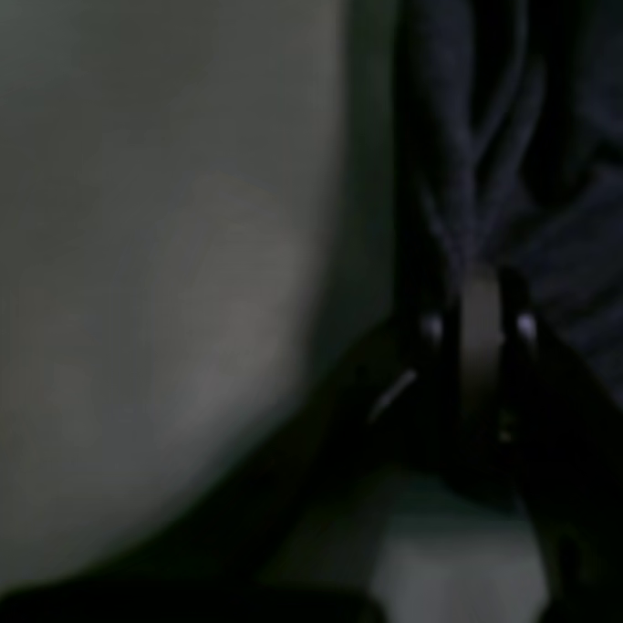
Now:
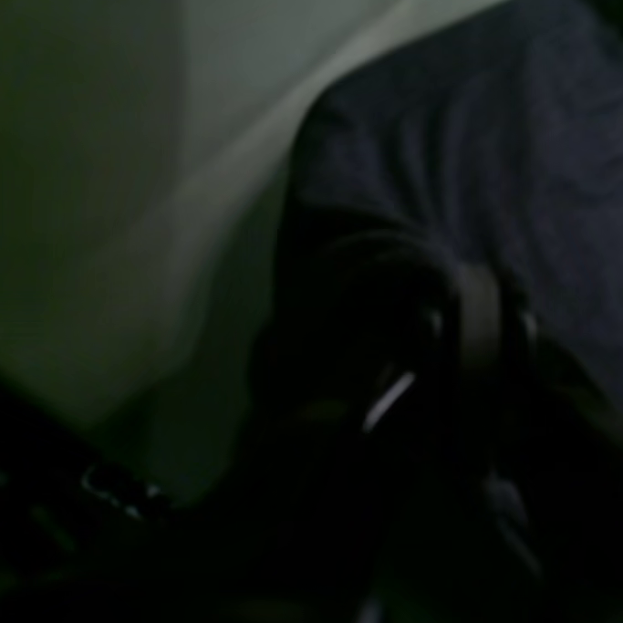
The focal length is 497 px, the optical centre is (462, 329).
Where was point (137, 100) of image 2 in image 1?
out of view
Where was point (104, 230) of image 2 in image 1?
out of view
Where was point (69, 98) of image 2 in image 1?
out of view
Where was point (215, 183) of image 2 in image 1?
out of view
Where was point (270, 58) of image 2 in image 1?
out of view
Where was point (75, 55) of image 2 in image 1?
out of view
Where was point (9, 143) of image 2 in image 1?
out of view
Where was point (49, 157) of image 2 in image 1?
out of view
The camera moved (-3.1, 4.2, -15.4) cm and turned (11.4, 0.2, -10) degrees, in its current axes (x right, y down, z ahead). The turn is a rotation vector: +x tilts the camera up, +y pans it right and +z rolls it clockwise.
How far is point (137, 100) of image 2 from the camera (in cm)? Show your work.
Match in image 1: out of view, so can't triangulate
Estimated depth ≈ 21.6 cm
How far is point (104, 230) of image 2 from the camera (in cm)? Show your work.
Match in image 1: out of view, so can't triangulate
Estimated depth ≈ 20.5 cm
